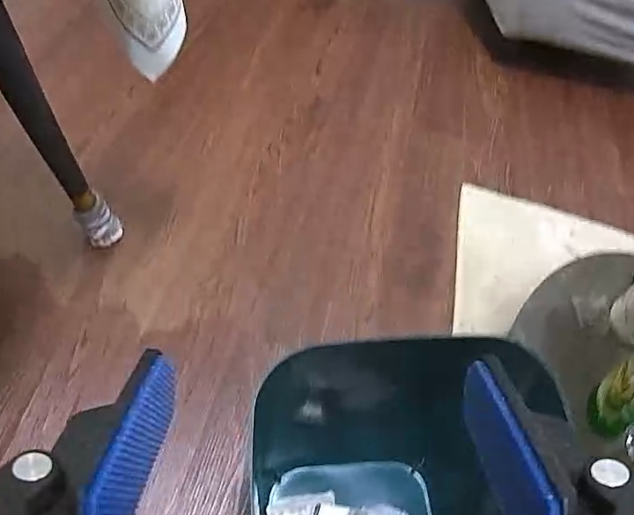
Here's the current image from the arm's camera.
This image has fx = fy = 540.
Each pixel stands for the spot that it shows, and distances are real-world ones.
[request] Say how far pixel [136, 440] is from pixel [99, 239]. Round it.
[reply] ~65 centimeters
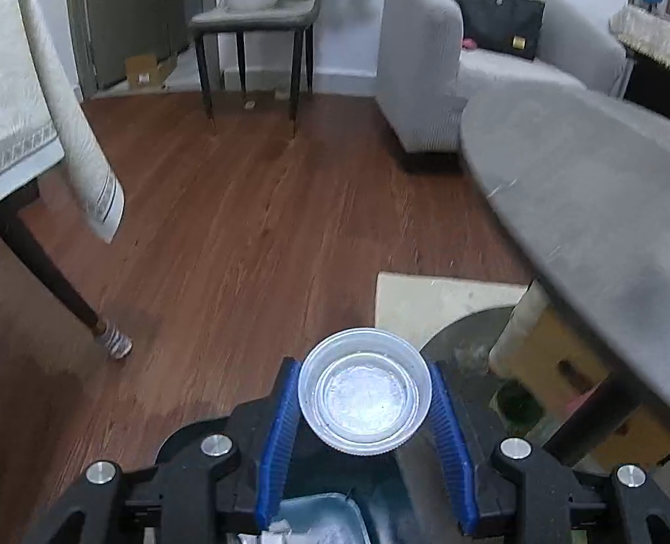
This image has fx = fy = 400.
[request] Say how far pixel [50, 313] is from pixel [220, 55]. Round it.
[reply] ~136 centimeters
